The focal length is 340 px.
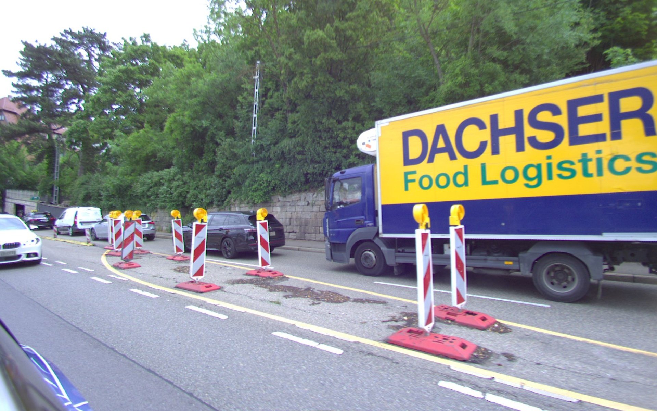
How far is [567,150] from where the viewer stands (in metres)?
5.32

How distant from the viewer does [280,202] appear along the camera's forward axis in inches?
611

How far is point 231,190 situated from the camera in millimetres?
17788

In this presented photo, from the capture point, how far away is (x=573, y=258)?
5.36m

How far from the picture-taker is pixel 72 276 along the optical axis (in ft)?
26.0

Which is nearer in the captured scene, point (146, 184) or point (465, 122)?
point (465, 122)

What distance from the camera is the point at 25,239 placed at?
10450 millimetres

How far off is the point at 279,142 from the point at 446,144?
1060cm

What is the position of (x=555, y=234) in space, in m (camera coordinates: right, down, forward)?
(3.72, 0.46, 5.45)

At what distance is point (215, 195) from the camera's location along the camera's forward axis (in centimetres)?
1844

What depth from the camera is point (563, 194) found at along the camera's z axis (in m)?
5.31

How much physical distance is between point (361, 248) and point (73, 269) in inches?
296

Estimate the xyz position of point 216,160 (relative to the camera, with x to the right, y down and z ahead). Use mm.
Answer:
(-6073, -2422, 19383)

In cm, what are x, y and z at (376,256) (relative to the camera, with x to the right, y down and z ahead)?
(117, 111, 756)

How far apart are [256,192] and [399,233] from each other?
1061 centimetres

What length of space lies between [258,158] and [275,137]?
2215 mm

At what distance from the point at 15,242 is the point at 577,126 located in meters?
14.0

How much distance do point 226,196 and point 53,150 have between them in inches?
1287

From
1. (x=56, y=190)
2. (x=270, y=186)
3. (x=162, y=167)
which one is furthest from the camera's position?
(x=56, y=190)

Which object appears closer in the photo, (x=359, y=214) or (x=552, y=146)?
(x=552, y=146)

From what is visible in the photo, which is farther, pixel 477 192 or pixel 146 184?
pixel 146 184

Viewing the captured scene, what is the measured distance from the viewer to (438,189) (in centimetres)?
655

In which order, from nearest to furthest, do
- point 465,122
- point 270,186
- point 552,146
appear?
point 552,146
point 465,122
point 270,186
